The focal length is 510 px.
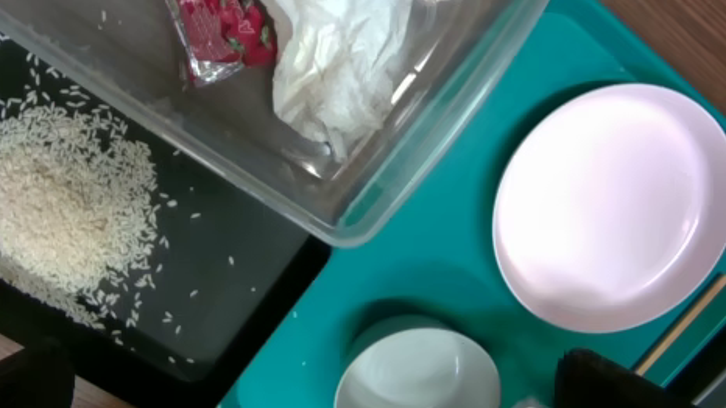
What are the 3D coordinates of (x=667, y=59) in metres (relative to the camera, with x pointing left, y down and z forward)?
(-0.221, -0.105, 0.385)

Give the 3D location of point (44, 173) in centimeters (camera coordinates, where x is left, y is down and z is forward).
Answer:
(22.1, -2.1, 33.0)

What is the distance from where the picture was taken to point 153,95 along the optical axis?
325mm

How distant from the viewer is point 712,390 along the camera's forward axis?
0.417 meters

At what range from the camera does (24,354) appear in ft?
0.259

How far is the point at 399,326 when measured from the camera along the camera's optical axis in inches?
15.05

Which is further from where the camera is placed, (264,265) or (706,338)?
(706,338)

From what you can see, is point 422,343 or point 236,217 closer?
point 236,217

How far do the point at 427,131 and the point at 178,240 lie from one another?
0.193 meters

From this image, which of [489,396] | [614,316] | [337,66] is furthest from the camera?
[614,316]

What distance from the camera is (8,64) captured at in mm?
310

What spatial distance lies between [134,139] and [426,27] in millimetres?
213

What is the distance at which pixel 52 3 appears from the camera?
0.302m

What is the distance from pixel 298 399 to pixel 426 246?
160mm

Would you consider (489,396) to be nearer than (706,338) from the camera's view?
Yes

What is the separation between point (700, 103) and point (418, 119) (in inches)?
8.43

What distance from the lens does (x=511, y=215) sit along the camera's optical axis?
39.0 centimetres

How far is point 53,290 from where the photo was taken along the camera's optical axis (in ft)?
1.157

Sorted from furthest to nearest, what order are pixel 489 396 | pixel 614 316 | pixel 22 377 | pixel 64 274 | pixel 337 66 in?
1. pixel 614 316
2. pixel 489 396
3. pixel 64 274
4. pixel 337 66
5. pixel 22 377

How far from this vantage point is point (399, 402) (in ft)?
1.374

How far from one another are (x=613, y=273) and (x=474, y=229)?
4.74 inches

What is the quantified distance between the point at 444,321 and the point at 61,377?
347 mm

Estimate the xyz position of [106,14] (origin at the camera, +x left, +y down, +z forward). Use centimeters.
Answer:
(16.7, -12.4, 31.1)
